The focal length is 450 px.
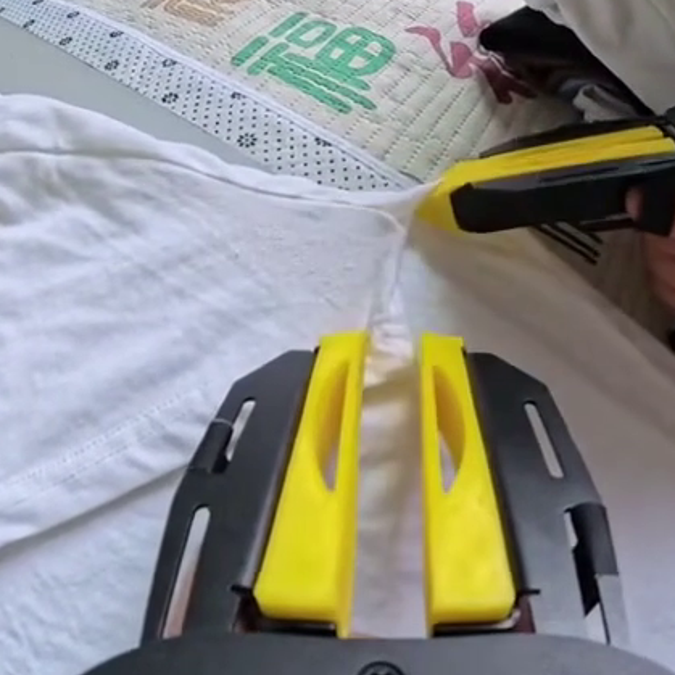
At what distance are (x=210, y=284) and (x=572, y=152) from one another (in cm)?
16.1

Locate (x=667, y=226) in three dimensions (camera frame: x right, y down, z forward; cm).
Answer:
(12.3, -4.2, 13.8)

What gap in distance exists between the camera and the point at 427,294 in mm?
199

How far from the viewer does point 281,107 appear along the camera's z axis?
0.258 metres

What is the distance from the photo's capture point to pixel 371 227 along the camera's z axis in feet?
0.682

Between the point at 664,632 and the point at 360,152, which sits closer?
the point at 664,632

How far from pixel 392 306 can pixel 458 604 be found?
0.477 ft

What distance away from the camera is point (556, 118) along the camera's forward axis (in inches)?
11.36

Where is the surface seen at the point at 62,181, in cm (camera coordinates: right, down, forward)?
(-14.7, -8.0, 20.9)

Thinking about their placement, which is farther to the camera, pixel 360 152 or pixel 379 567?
pixel 360 152

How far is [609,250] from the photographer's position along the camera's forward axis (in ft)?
0.779

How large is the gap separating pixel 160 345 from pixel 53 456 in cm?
6.5

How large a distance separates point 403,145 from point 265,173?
89 mm

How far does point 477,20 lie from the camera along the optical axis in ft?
1.054

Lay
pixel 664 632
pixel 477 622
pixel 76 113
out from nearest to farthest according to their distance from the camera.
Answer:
pixel 477 622, pixel 664 632, pixel 76 113

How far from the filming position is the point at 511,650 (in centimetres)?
4.7

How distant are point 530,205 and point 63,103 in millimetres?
279

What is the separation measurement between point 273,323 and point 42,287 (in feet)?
0.369

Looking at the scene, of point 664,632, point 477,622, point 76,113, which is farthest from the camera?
point 76,113

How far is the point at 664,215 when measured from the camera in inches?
5.35

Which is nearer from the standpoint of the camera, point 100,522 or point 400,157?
point 100,522

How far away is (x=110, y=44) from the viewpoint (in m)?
0.267

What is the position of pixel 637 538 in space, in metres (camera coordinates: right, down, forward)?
(0.136, 0.095, 0.168)
